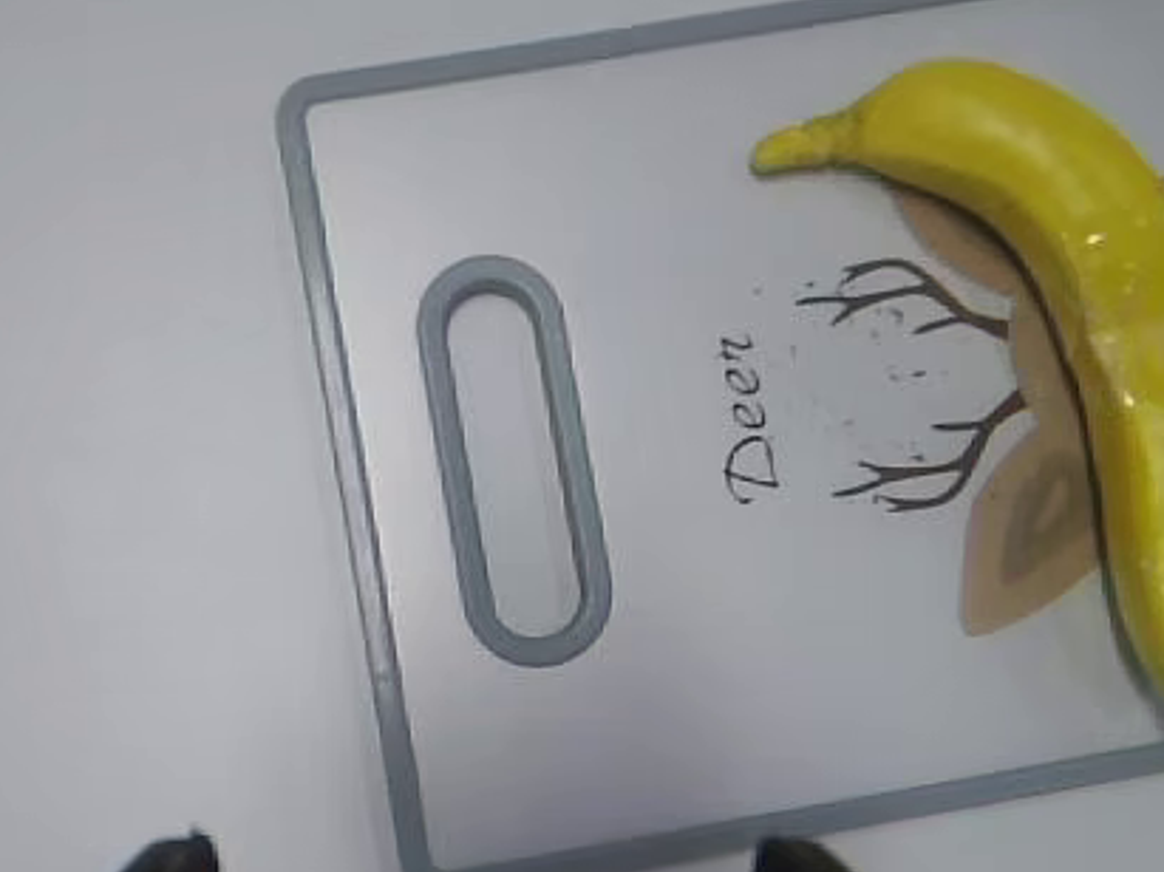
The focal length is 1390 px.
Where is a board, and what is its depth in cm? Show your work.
Pixel: (678, 222)
Endpoints: (810, 0), (939, 811)
Apparent size = sqrt((939 - 810)**2 + (811 - 0)**2) = 821 px
Real size ~ 22.3 cm
Depth = focal length * real size / apparent size = 1390 * 22.3 / 821 = 37.8 cm
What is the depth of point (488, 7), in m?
0.388
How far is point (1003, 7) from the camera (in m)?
0.386
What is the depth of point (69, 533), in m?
0.380
